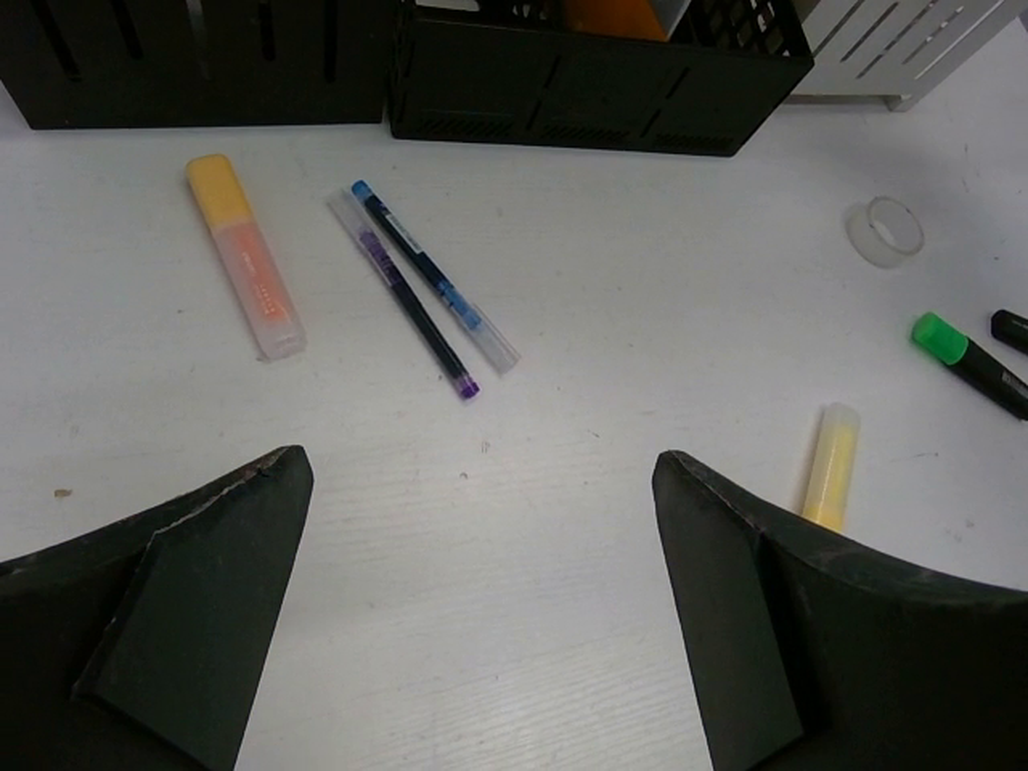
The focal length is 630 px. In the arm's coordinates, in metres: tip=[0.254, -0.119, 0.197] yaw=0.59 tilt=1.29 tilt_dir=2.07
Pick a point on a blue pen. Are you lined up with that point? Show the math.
Blue pen: pixel (423, 264)
Spot straight below the gripper: (387, 559)
Gap right in the image: about 0.008 m
Gap up in the image: about 0.162 m
Image right, in the arm's axes = (cos(yaw), sin(yaw)) = (cos(0.59), sin(0.59)) = (0.831, 0.556)
Image up, in the arm's axes = (-sin(yaw), cos(yaw)) = (-0.556, 0.831)
Move = gap right * image right + gap up * image up = 0.008 * (0.831, 0.556) + 0.162 * (-0.556, 0.831) = (-0.083, 0.139) m
Goal = tip + move = (0.254, -0.119) + (-0.083, 0.139) = (0.171, 0.020) m
Length of the move = sqrt((-0.083)^2 + 0.139^2) = 0.162 m
Lined up (within 0.02 m)? 0.162 >= 0.02, so no
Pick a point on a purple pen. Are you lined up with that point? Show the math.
Purple pen: pixel (410, 314)
Spot straight below the gripper: (387, 559)
Gap right in the image: about 0.003 m
Gap up in the image: about 0.132 m
Image right, in the arm's axes = (cos(yaw), sin(yaw)) = (cos(0.59), sin(0.59)) = (0.831, 0.556)
Image up, in the arm's axes = (-sin(yaw), cos(yaw)) = (-0.556, 0.831)
Move = gap right * image right + gap up * image up = 0.003 * (0.831, 0.556) + 0.132 * (-0.556, 0.831) = (-0.071, 0.111) m
Goal = tip + move = (0.254, -0.119) + (-0.071, 0.111) = (0.183, -0.008) m
Length of the move = sqrt((-0.071)^2 + 0.111^2) = 0.132 m
Lined up (within 0.02 m)? 0.132 >= 0.02, so no
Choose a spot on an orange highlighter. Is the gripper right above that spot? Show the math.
Orange highlighter: pixel (246, 273)
Spot straight below the gripper: (387, 559)
Gap right in the image: about -0.084 m
Gap up in the image: about 0.138 m
Image right, in the arm's axes = (cos(yaw), sin(yaw)) = (cos(0.59), sin(0.59)) = (0.831, 0.556)
Image up, in the arm's axes = (-sin(yaw), cos(yaw)) = (-0.556, 0.831)
Move = gap right * image right + gap up * image up = -0.084 * (0.831, 0.556) + 0.138 * (-0.556, 0.831) = (-0.147, 0.068) m
Goal = tip + move = (0.254, -0.119) + (-0.147, 0.068) = (0.107, -0.051) m
Length of the move = sqrt((-0.147)^2 + 0.068^2) = 0.162 m
Lined up (within 0.02 m)? 0.162 >= 0.02, so no
